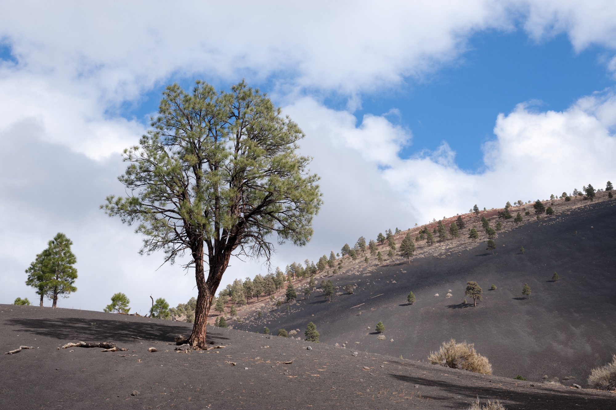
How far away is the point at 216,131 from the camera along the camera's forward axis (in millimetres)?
15828

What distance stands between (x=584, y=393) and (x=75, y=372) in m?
15.8

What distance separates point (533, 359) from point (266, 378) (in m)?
45.8

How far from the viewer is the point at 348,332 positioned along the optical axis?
61.8 meters

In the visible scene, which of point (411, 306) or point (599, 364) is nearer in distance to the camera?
point (599, 364)

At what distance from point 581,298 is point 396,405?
6498 centimetres

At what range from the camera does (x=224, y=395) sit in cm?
815

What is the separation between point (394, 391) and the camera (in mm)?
9359

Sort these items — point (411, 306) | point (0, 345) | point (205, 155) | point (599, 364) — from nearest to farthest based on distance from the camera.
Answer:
point (0, 345) → point (205, 155) → point (599, 364) → point (411, 306)

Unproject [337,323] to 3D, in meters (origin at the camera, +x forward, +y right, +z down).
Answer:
(67.88, 5.56, 22.40)

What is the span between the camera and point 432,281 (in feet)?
258

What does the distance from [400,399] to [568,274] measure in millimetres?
73503

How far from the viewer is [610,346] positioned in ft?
141

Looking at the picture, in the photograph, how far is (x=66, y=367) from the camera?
9328mm

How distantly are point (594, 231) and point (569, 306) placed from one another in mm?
32597

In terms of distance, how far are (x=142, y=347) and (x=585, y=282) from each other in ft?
239

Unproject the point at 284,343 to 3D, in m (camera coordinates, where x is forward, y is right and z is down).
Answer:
(17.47, -1.16, 6.74)

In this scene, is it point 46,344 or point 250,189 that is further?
point 250,189

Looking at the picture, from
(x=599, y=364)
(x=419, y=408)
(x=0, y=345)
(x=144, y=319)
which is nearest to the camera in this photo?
(x=419, y=408)

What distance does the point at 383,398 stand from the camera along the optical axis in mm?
8570

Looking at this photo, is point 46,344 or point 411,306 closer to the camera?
point 46,344

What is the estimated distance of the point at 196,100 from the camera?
15.6 m

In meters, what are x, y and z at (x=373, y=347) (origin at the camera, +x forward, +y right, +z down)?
(52.31, 9.57, 20.81)
